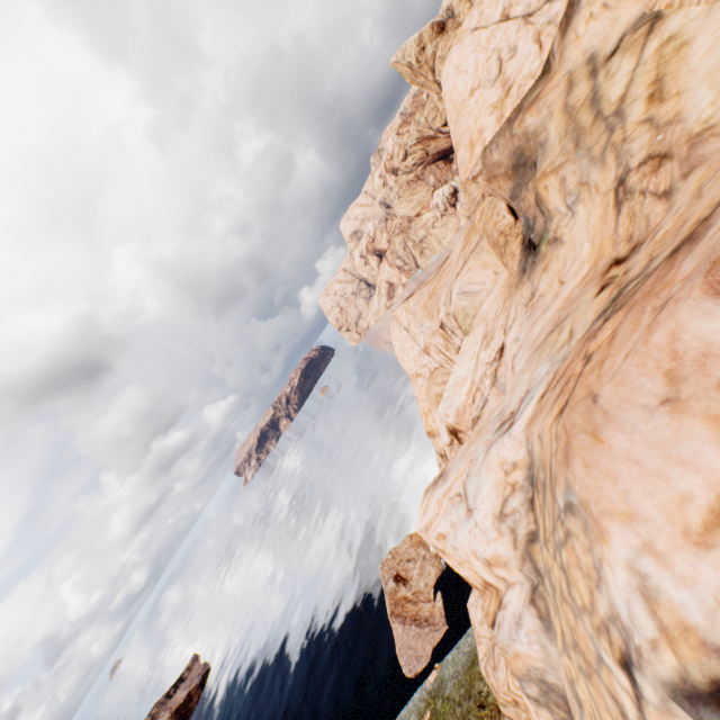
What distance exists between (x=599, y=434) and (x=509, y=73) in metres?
24.4

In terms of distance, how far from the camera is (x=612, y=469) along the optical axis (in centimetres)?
337

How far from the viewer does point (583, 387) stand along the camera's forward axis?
4.25 meters

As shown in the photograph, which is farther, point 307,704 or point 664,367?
point 307,704

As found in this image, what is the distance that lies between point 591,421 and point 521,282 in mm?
11516

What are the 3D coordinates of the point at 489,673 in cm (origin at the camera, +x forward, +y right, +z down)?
(2100, 758, 1828)

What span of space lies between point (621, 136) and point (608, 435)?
8.66 meters

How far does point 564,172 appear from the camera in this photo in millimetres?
10344

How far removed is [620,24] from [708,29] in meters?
3.83

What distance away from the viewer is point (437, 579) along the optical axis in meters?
37.7

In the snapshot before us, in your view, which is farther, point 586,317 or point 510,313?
point 510,313

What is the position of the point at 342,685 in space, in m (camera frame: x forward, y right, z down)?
(40.69, -1.97, 36.81)

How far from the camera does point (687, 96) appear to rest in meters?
7.09

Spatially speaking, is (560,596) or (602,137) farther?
(602,137)

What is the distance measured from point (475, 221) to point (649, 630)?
69.5 feet

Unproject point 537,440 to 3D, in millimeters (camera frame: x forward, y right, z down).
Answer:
(5719, 2815, 1278)

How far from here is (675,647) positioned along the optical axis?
264 cm

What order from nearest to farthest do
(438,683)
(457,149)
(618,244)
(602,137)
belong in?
(618,244)
(602,137)
(457,149)
(438,683)

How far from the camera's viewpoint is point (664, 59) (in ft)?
27.1

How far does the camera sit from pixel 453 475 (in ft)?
32.7

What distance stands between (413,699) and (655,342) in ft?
135

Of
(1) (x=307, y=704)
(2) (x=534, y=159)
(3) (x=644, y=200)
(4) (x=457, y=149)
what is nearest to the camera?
(3) (x=644, y=200)

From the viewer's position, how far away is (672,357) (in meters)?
3.12
